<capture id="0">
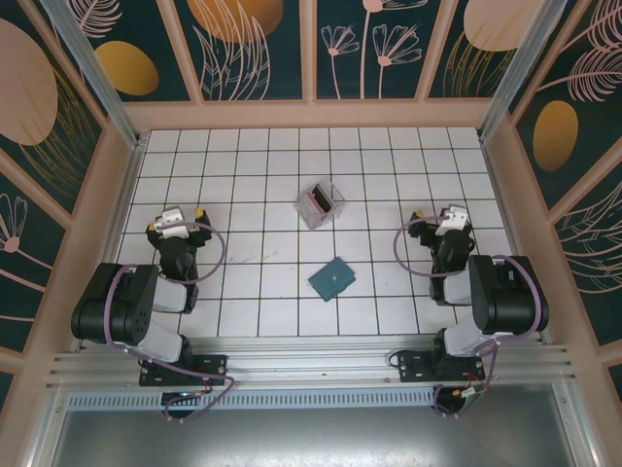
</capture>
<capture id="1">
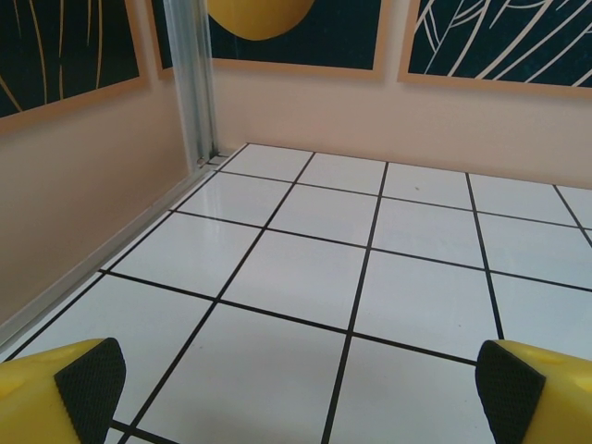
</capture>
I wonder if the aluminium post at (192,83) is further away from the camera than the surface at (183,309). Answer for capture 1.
yes
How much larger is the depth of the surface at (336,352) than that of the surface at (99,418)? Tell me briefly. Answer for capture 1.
by 0.151 m
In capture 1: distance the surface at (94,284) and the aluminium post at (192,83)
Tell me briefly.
Approximately 0.311 m.
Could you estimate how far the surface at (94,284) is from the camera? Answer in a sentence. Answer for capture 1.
Its depth is about 0.286 m.
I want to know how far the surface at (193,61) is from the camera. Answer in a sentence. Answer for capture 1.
The depth is 0.473 m.
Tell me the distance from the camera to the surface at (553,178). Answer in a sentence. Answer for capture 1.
Its depth is about 0.447 m.
